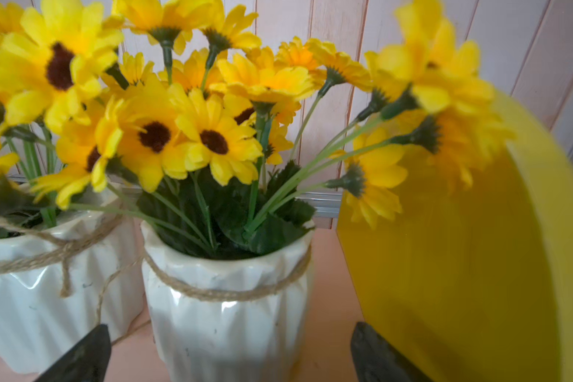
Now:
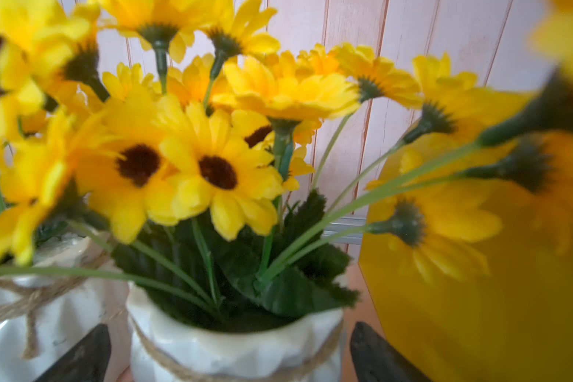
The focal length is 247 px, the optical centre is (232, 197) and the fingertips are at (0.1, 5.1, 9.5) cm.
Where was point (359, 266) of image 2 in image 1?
[336, 233]
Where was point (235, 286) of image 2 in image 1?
[227, 235]
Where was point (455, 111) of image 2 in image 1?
[392, 95]
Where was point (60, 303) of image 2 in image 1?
[87, 254]
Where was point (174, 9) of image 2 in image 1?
[178, 15]
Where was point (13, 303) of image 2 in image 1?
[51, 251]
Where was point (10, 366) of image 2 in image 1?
[50, 302]
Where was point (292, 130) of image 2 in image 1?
[269, 111]
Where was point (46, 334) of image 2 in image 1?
[77, 278]
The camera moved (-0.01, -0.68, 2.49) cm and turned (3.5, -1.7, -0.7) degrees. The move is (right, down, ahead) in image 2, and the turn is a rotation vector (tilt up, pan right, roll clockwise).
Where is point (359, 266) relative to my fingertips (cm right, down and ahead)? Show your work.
Match in image 1: (336, 233)
Lens distortion: small, but non-square pixels can throw off triangulation
Depth by eye ≈ 22.4 cm
Right of the camera ≈ 11.5 cm
Down from the camera ≈ 5.9 cm
From the fingertips = (right, down, depth) - fingertips = (11.5, 5.9, 22.4) - (0.1, 5.1, 9.5) = (11.4, 0.8, 12.9) cm
Is that point where the fingertips would close? no
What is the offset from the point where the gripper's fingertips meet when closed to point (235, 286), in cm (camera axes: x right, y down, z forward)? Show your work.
Match in image 1: (227, 235)
Lens distortion: small
Without the rotation = (227, 235) rotated by (-3.5, 1.7, 0.7) degrees = (234, 251)
Parallax in y = 251 - 286 = -35 px
Pixels from centre = 251 - 197 = 54 px
Depth = (focal length · move down - pixels from centre · move ahead) / parallax = (247 · (-0.68) - 54 · 2.49) / (-35) = (-167.96 - 134.46) / (-35) = -302.42 / (-35) = 8.6 cm
Right of the camera ≈ 0.1 cm
Down from the camera ≈ 2.9 cm
From the fingertips = (right, down, depth) - fingertips = (0.1, 2.9, 8.6) - (0.1, 5.1, 9.5) = (0.0, -2.2, -0.9) cm
Is that point where the fingertips would close? no
